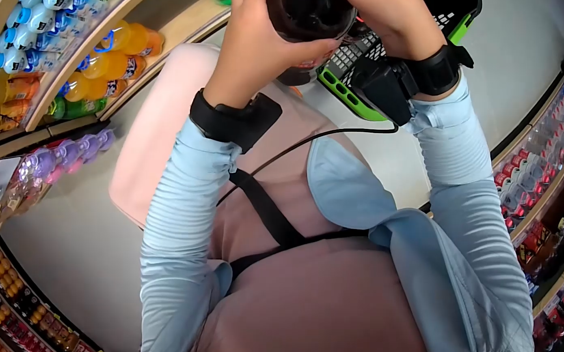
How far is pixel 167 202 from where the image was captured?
25.3 centimetres

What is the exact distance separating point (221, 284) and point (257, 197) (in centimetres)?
15.3

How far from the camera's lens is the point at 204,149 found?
0.737 feet

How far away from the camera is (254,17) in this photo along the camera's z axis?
177 millimetres

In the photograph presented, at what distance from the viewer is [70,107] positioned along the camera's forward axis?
62.0 cm

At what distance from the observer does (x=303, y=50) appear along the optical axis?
19.9 cm

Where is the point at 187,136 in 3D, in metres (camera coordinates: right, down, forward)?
(-0.092, -0.038, 0.227)

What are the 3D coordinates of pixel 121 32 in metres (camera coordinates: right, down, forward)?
(-0.421, -0.380, 0.476)

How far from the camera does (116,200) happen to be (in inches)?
20.40

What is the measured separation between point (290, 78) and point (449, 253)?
0.462m

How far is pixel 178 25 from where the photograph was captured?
723 mm

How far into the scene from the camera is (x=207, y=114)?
212 mm

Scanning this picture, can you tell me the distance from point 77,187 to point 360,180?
149.9cm

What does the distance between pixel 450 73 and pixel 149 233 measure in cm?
34.1

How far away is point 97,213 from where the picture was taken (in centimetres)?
123.0

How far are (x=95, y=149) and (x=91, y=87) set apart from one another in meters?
0.280

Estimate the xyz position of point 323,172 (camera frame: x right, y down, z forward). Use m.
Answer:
(0.065, -0.005, 0.380)

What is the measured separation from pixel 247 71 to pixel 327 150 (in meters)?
0.218
